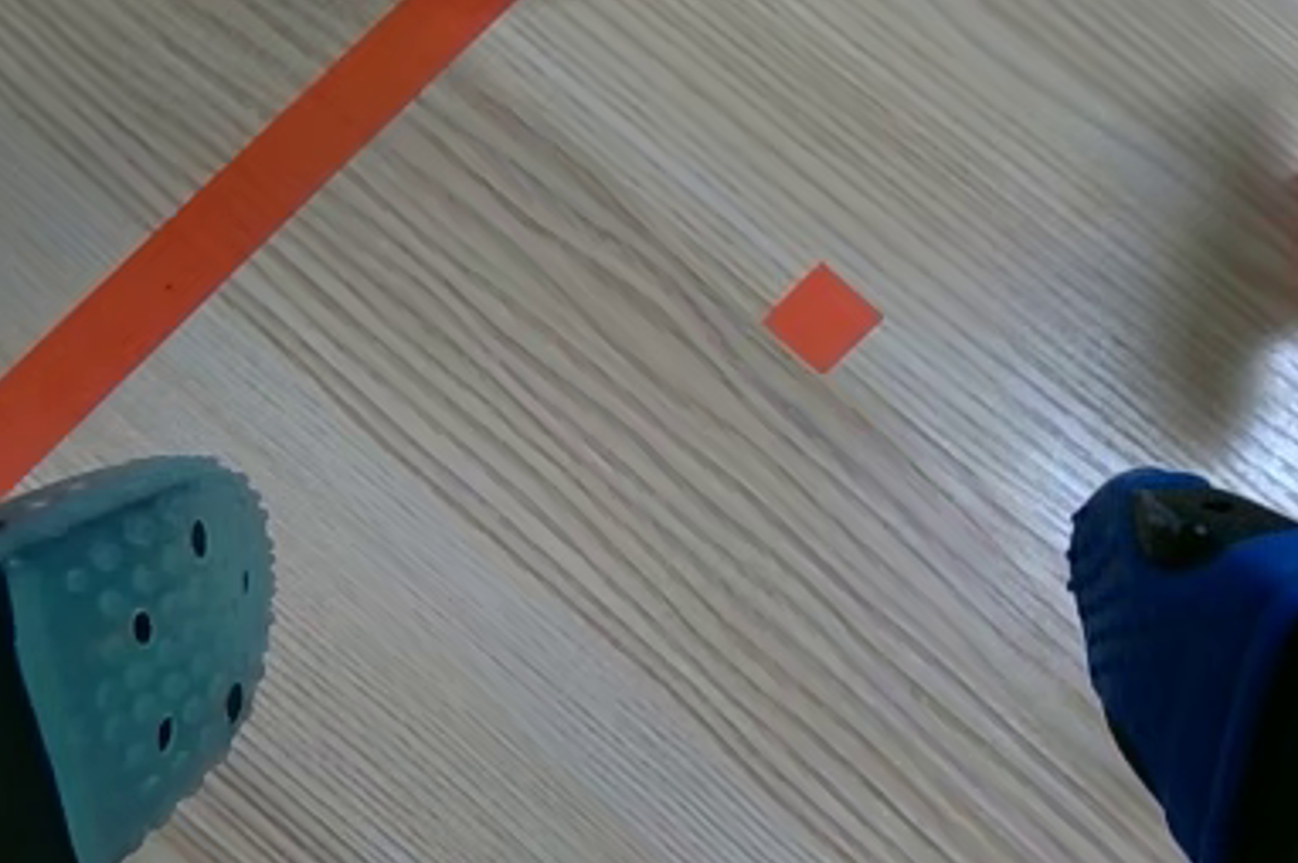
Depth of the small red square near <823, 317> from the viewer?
31.1cm
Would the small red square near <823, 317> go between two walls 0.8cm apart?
No
